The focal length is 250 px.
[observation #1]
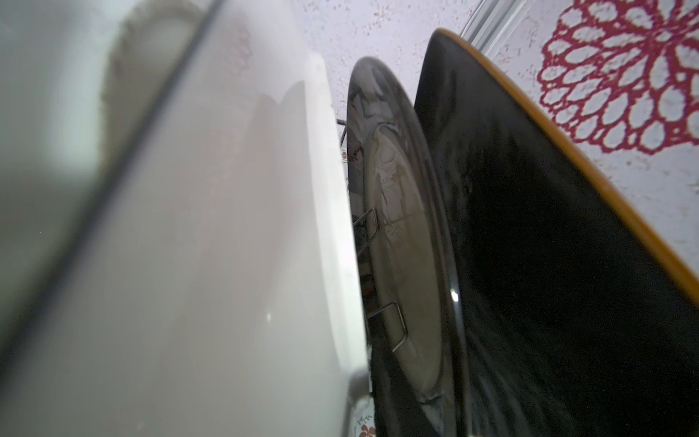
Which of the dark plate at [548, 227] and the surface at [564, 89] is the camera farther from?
the surface at [564, 89]
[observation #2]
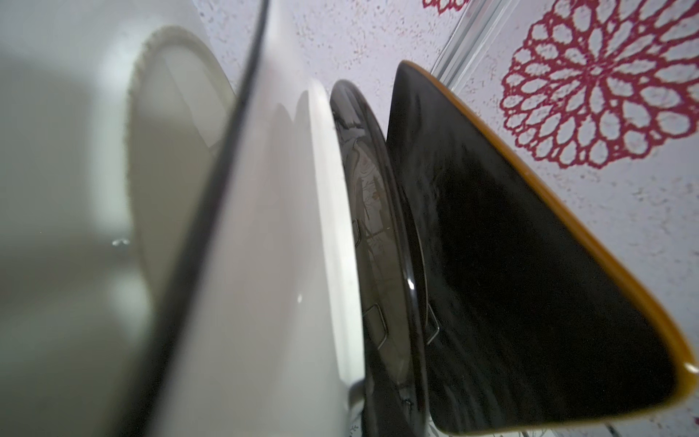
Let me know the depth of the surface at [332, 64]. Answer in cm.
35.5 centimeters
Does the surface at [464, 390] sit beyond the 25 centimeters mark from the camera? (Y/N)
N
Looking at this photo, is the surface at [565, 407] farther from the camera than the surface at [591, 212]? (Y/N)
N
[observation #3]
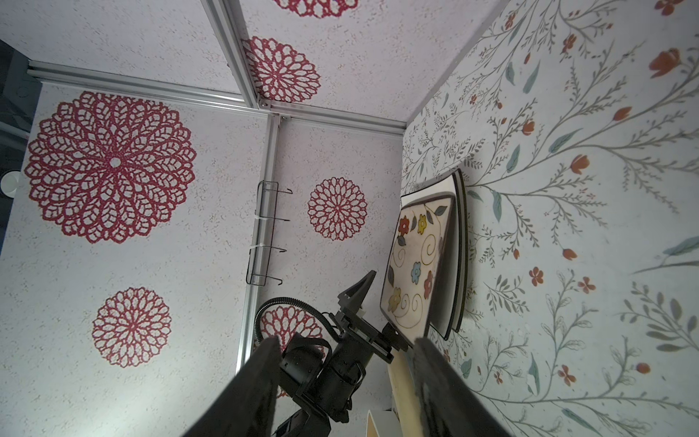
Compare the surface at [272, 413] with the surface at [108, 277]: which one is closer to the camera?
the surface at [272, 413]
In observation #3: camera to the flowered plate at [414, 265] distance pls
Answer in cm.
42.0 centimeters
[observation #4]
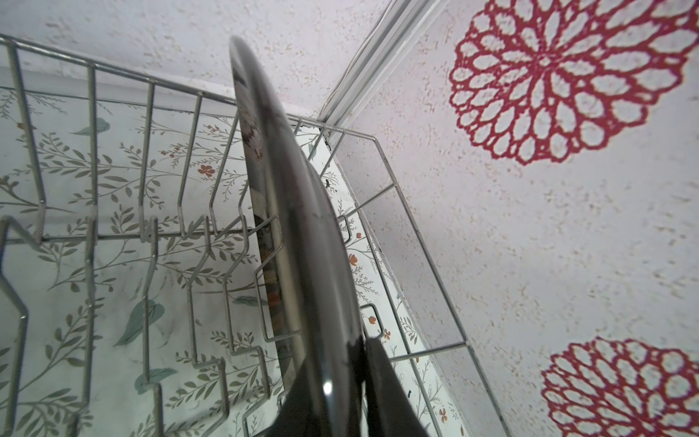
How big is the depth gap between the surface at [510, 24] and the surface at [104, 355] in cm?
12.8 centimeters
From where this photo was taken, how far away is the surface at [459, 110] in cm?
33.8 centimeters
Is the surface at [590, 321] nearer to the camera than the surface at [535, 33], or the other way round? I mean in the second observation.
the surface at [590, 321]
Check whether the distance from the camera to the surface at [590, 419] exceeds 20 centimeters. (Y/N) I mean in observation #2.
N
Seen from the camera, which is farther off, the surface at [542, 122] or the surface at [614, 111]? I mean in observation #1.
the surface at [614, 111]
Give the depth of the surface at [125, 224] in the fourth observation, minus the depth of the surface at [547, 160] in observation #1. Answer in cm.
10.5 centimeters
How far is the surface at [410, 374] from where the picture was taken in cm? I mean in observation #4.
30.5 centimeters
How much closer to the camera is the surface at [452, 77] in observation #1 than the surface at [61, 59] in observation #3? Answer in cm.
42.9 centimeters
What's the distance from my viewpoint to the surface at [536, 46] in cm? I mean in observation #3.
27.1 centimeters
